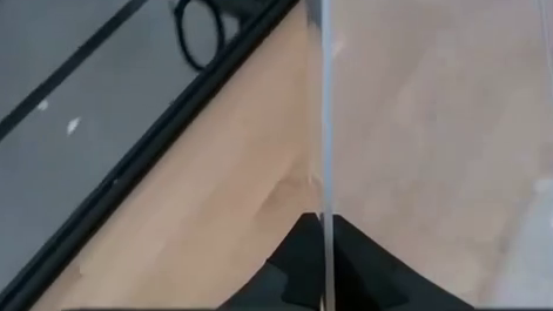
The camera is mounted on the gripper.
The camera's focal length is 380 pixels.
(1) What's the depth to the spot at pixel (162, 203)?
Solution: 357 mm
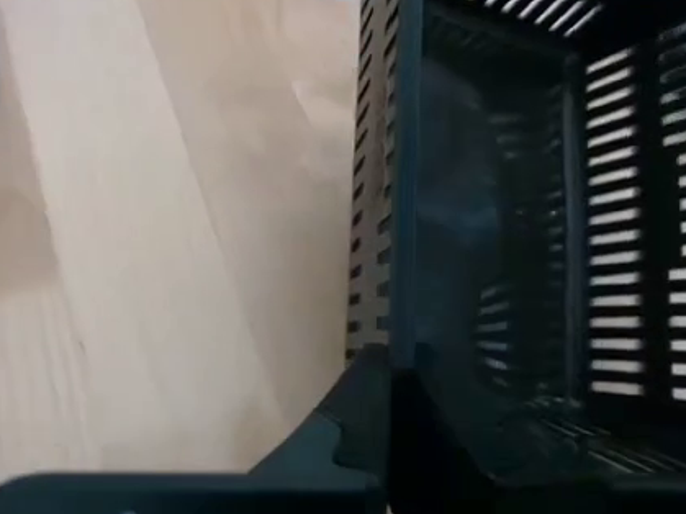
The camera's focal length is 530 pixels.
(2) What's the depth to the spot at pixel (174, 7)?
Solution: 202 mm
